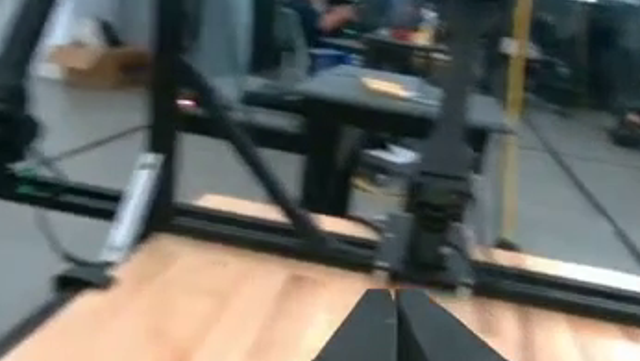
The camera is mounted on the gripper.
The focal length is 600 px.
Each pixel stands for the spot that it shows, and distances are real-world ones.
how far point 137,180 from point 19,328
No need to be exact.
25 centimeters

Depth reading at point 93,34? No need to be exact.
586 centimeters

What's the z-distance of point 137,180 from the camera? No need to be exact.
77 centimeters

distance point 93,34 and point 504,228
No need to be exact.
535 centimeters

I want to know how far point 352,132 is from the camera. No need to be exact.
133 centimeters

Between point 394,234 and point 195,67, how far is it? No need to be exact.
34 centimeters

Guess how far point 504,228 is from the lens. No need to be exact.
145 centimeters

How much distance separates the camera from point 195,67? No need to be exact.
75 centimeters

